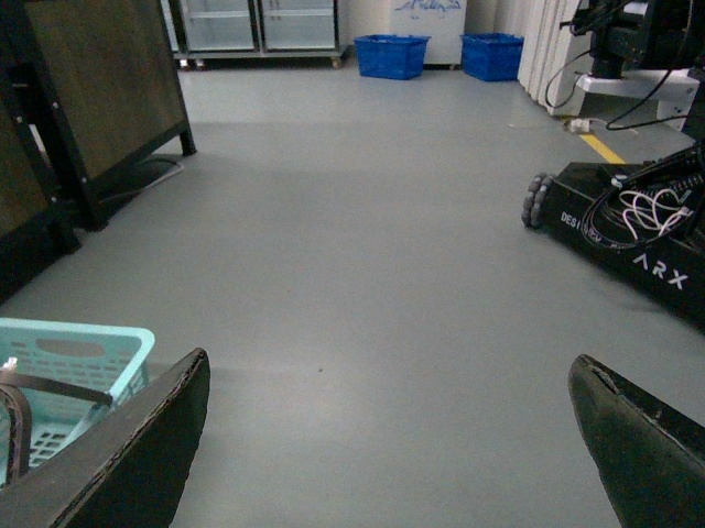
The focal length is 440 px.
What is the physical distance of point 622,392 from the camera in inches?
3.25

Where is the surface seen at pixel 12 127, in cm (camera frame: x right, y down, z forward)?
(-78.1, -32.8, 99.8)

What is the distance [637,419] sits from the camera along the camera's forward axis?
0.254ft

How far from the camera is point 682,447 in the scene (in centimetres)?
7.0

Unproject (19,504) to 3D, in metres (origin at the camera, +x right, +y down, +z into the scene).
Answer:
(-0.044, 0.031, 0.058)

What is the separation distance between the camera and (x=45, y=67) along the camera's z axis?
1.087m

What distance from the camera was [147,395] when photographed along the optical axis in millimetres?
79

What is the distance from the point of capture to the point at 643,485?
0.077 meters

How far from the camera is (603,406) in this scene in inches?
3.39

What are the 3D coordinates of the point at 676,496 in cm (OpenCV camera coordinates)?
(5.2, 3.7, 7.0)

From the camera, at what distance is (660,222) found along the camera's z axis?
2.923ft

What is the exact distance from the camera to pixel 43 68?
1081 millimetres
